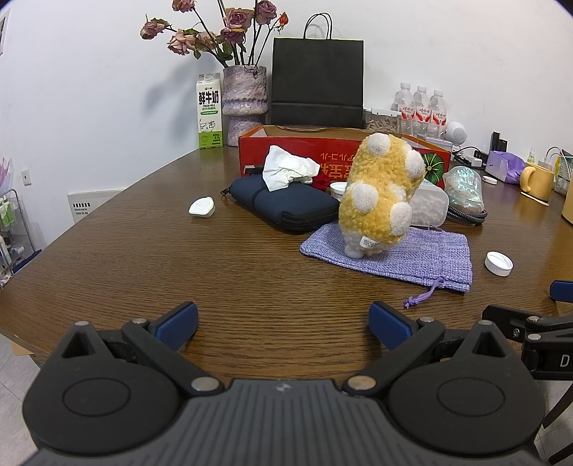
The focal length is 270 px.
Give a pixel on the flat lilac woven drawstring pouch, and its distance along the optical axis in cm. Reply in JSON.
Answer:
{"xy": [405, 256], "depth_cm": 20.4}

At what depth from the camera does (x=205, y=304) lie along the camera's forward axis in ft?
0.55

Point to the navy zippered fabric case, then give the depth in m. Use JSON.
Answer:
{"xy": [283, 204], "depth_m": 0.250}

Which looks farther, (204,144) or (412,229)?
(204,144)

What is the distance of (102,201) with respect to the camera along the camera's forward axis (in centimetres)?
96.8

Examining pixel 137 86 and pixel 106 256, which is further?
pixel 137 86

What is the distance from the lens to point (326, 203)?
0.26m

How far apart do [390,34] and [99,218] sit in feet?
3.04

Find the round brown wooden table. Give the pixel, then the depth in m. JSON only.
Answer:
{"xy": [150, 258], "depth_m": 0.216}

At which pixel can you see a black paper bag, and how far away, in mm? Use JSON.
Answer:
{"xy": [317, 81], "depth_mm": 638}

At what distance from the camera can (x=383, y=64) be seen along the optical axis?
0.68 metres

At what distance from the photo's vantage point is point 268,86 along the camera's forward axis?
2.345ft

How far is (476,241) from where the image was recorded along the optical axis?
244mm

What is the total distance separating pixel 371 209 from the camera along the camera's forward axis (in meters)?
0.18

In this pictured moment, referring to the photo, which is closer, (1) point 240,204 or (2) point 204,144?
(1) point 240,204

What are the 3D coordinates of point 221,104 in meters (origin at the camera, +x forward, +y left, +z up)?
(0.703, 0.188, 0.400)

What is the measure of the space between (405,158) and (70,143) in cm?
129.8

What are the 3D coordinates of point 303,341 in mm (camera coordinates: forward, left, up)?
(142, -10, -57)

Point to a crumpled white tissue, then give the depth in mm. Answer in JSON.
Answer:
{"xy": [288, 172], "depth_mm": 282}

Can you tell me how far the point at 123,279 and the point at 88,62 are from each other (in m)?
1.12

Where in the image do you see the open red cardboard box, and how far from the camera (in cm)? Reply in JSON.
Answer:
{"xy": [322, 152], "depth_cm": 36.0}

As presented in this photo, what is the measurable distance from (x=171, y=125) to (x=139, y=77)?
0.791 ft

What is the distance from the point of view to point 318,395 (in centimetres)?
5.5
